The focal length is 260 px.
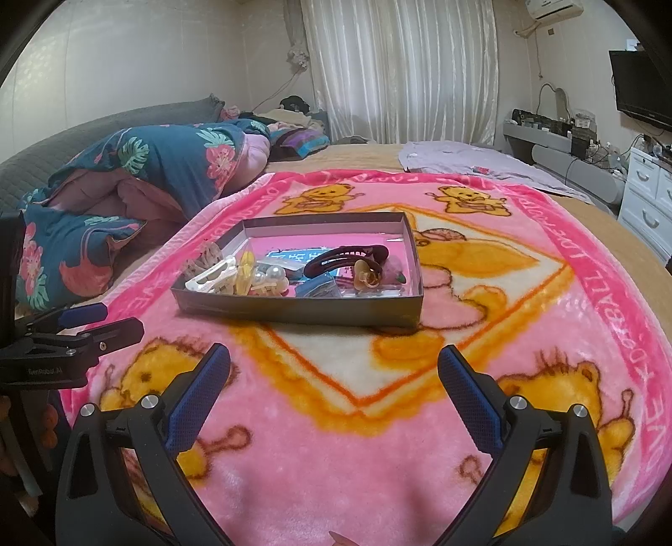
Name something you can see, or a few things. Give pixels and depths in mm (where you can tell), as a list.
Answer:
- lilac cloth (482,164)
- dark maroon hair clip (346,258): 303 mm
- shallow grey box (293,308): 256 mm

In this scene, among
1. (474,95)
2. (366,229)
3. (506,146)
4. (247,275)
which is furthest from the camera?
(506,146)

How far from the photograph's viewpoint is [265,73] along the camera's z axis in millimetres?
2196

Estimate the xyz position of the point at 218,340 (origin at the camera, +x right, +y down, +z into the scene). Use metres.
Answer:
(-0.126, 0.071, 0.255)

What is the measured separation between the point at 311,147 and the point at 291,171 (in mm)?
427

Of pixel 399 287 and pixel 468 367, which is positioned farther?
pixel 399 287

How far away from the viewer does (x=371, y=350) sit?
0.759 feet

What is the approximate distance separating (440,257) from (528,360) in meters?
0.203

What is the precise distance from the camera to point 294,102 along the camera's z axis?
2313 millimetres

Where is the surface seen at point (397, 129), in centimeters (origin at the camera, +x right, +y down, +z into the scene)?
(68.3, -154.6, 236.1)

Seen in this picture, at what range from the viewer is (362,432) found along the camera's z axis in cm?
16.1

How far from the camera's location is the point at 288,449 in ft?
0.502

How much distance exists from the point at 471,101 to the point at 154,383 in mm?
3124

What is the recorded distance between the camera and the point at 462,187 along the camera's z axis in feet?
2.076

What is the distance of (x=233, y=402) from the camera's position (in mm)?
187

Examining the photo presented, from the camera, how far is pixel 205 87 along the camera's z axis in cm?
167.1

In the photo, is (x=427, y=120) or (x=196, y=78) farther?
(x=427, y=120)

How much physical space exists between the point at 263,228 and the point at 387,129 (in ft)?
8.249
